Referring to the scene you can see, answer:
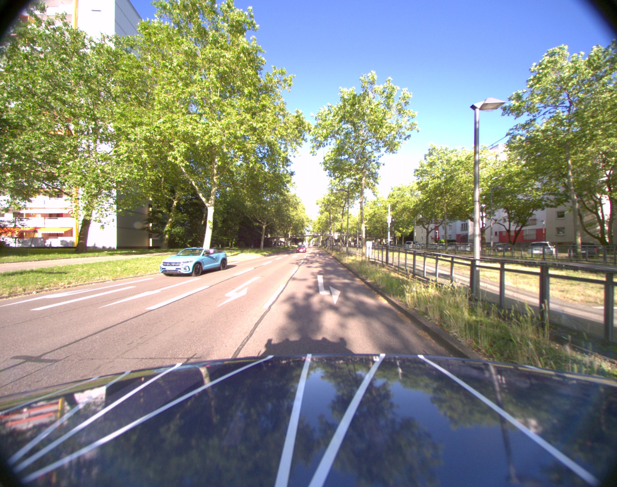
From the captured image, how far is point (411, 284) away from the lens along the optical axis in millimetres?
6153

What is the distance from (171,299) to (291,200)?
99.7ft

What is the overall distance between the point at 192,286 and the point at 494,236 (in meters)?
59.1

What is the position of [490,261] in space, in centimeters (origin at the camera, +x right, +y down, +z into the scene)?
(1248, 106, 1496)

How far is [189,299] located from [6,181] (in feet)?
43.6

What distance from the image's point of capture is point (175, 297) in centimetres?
733

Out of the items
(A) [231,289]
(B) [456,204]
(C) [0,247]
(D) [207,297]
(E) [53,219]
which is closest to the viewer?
(D) [207,297]

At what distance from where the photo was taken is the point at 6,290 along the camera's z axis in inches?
288

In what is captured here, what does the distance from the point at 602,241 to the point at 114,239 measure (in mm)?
62431

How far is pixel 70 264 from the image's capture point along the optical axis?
41.0 ft

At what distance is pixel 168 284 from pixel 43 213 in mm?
37414

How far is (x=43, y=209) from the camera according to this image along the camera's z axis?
30740 millimetres

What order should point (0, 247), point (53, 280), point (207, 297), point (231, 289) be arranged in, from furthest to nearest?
point (0, 247) > point (53, 280) > point (231, 289) > point (207, 297)

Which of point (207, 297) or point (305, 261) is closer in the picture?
point (207, 297)

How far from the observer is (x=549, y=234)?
3799cm

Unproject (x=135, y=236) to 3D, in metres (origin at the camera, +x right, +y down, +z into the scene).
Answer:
(-28.60, -1.62, 35.52)

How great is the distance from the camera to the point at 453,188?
23158mm

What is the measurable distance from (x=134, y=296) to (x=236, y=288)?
3344 mm

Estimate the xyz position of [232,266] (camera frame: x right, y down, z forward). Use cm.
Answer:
(-598, 161, 1671)

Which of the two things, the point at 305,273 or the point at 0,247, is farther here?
the point at 0,247

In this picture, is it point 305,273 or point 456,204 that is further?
point 456,204

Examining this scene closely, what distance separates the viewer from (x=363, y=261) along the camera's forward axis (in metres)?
12.8

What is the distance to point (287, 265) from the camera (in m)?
16.6
